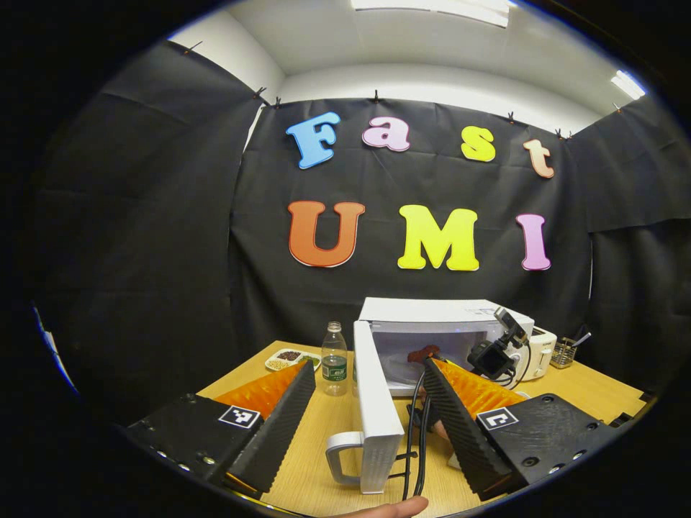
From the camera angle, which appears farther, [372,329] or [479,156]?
[479,156]

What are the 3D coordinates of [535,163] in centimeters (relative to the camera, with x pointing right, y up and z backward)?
(92.5, 56.2, -76.4)

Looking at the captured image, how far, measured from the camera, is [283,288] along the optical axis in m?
0.846

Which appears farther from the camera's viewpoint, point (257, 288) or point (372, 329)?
point (257, 288)

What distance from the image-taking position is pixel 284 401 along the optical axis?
0.090 m

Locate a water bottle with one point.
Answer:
(334, 360)

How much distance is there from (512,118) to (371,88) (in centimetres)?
82.6

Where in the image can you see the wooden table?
(589,388)

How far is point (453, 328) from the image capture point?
1.278ft

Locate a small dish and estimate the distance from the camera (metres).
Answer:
(292, 357), 0.615 metres

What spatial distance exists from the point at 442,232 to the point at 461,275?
0.678ft

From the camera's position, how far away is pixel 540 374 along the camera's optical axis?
0.375 meters

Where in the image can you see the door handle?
[344, 457]

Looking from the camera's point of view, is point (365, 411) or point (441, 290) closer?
point (365, 411)

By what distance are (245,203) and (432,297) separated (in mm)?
849

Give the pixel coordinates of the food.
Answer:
(422, 354)

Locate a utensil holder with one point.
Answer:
(567, 351)

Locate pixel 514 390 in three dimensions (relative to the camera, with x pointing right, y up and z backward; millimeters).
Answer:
(414, -387, -374)

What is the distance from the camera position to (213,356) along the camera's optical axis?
69.8cm

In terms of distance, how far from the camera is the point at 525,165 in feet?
2.547

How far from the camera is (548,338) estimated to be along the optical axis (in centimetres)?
38.6

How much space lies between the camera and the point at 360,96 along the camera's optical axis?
931 millimetres

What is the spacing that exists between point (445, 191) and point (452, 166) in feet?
0.486
